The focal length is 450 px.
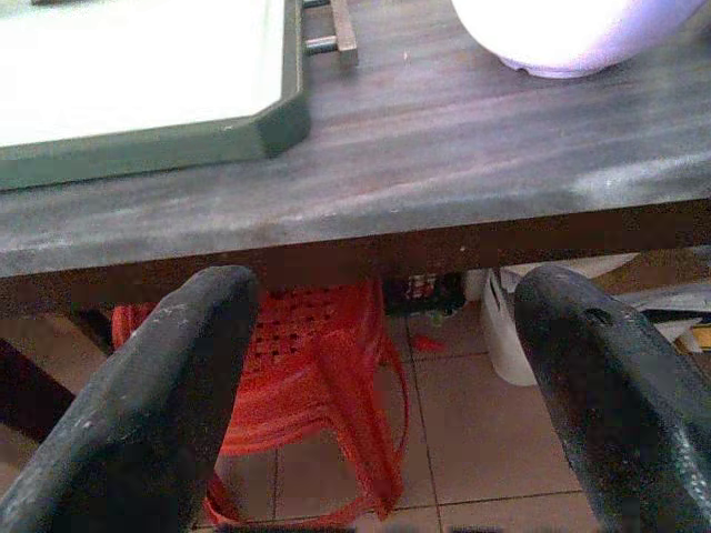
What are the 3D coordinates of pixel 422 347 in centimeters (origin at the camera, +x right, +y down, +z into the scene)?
(13.9, 16.4, 94.9)

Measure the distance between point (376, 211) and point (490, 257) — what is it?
0.064m

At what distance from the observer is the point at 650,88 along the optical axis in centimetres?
22.7

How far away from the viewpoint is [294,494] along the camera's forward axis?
79.2 cm

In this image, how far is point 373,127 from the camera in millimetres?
226

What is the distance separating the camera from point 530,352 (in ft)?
0.313

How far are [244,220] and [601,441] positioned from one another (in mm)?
154

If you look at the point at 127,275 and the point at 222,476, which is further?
the point at 222,476

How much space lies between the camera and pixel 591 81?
0.778ft

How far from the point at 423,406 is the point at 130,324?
0.581 metres

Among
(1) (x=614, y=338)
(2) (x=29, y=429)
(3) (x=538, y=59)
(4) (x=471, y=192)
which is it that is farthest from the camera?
(2) (x=29, y=429)

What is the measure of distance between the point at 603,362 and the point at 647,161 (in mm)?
159

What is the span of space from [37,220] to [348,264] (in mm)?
142

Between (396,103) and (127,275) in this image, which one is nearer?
(127,275)

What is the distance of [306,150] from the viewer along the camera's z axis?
0.711ft

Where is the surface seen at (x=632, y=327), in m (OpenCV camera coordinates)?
(0.045, 0.009, 0.073)

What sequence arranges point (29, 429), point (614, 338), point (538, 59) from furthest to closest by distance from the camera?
point (29, 429), point (538, 59), point (614, 338)

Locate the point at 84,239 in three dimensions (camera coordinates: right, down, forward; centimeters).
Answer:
(-11.7, -1.3, 19.1)

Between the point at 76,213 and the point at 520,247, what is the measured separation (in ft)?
0.668

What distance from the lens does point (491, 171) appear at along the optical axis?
0.639 feet

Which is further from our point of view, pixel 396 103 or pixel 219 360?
pixel 396 103

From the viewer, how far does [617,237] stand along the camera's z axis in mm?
208

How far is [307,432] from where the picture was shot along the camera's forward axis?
465 millimetres
